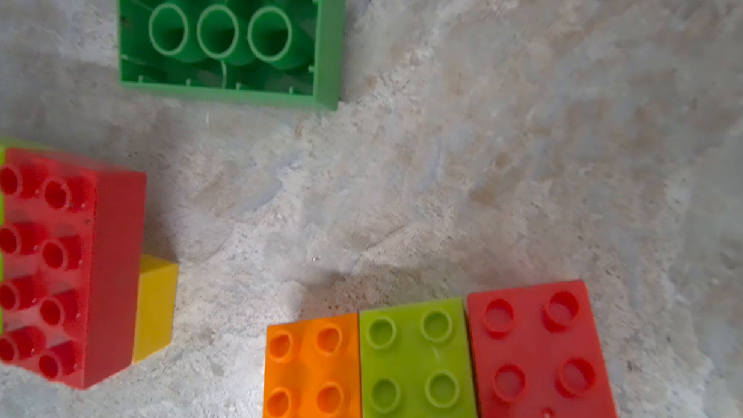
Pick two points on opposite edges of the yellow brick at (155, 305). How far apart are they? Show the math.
Real size ≈ 3.4 cm
Edge pixels: (151, 354), (160, 258)
Size in the image = √((160 − 151)² + (354 − 258)²) = 96 px
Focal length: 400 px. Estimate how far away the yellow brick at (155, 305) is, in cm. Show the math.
Depth = focal length × real size ÷ size in the image = 400 × 3.4 ÷ 96 = 14.2 cm
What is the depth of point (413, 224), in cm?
13.9
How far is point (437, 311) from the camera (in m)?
0.11
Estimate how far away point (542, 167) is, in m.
0.13
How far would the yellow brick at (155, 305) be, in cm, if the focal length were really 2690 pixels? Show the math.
Depth = focal length × real size ÷ size in the image = 2690 × 3.4 ÷ 96 = 95.3 cm
